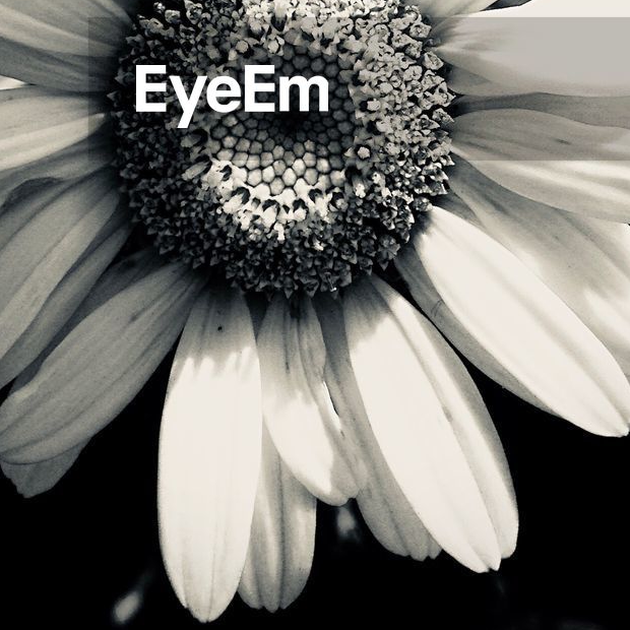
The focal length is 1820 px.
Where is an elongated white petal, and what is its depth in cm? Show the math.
Location: (209, 455)
Edge pixels: (199, 619), (219, 294)
Size in pixels = √((219 - 199)² + (619 - 294)²) = 326 px
Physical size ≈ 1.9 cm
Distance = focal length × physical size / size in pixels = 1820 × 1.9 / 326 = 10.6 cm
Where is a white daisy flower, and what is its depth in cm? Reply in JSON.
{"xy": [292, 204], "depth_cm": 11.5}
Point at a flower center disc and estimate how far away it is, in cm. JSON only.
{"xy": [288, 158], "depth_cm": 11.6}
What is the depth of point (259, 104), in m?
0.115
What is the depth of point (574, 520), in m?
0.141
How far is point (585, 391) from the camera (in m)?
0.106
